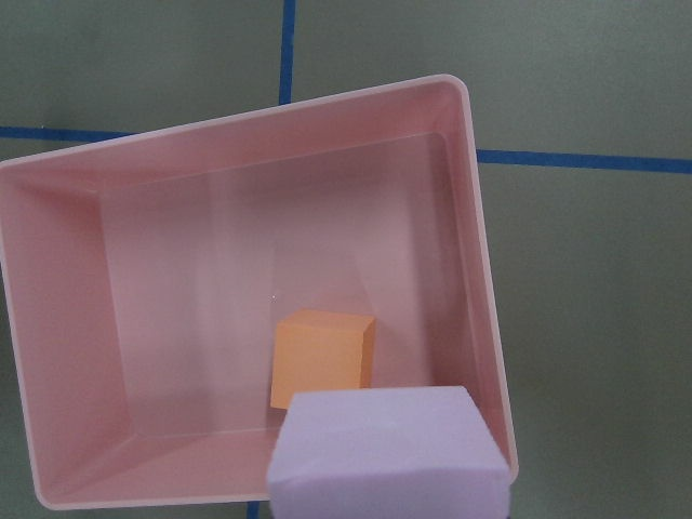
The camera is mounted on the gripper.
Input: Point (528, 239) is how far from the camera, in inches? Roughly is fine. Write numbers in words.
Output: fifteen inches
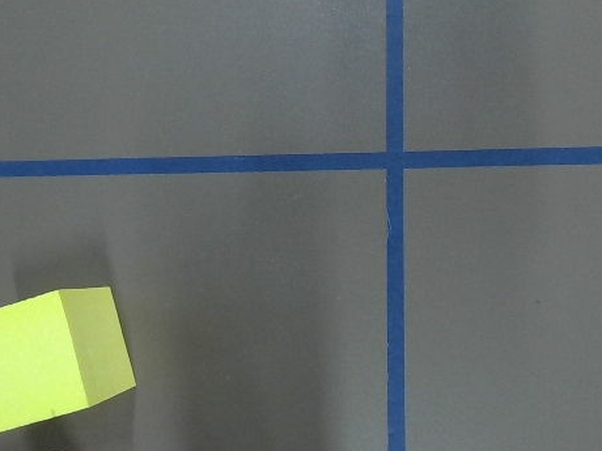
Input: Point (495, 63) is how far from the camera, in inches? Roughly is fine. Write numbers in words.
Output: fourteen inches
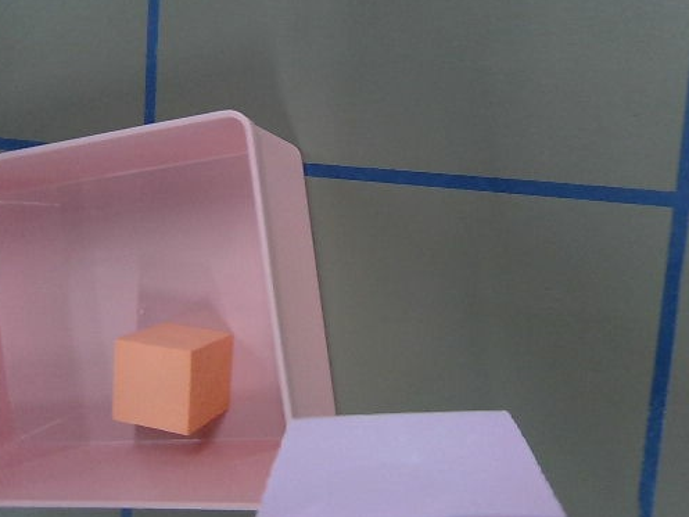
Input: Point (125, 434) is how far from the camera, in inches? Roughly is fine. Write numbers in words.
Output: twenty-one inches
